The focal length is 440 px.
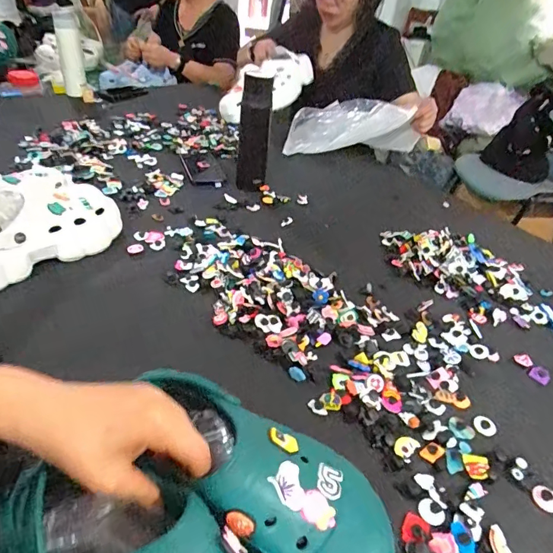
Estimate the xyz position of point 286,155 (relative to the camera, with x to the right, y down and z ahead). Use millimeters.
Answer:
(28, -324, 1167)

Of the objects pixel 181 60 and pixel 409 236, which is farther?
pixel 181 60

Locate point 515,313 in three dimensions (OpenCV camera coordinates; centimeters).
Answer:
(38.8, 6.0, 70.9)

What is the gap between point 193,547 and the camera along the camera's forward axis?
0.890 feet

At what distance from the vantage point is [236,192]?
94.0 cm

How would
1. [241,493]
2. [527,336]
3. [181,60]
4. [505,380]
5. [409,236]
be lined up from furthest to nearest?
[181,60]
[409,236]
[527,336]
[505,380]
[241,493]

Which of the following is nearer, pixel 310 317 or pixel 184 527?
pixel 184 527

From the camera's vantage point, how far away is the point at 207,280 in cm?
68.0

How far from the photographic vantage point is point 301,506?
31.4 cm

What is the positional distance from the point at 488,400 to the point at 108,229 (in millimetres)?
619

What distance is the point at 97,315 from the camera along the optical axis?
2.051ft

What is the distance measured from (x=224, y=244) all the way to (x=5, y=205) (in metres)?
0.329

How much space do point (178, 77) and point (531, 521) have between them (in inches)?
70.64

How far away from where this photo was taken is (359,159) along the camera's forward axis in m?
1.115

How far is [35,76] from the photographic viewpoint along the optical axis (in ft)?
4.459

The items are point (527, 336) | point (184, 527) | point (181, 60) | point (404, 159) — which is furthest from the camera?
point (404, 159)

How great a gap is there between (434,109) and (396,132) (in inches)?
3.78

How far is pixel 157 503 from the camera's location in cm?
31.8

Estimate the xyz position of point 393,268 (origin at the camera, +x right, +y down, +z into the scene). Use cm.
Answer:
(20.6, -1.4, 77.4)

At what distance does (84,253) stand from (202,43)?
4.921 ft

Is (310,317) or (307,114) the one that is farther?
(307,114)

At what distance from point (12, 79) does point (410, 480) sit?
156.1 centimetres

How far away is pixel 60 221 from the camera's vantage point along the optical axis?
0.661 metres
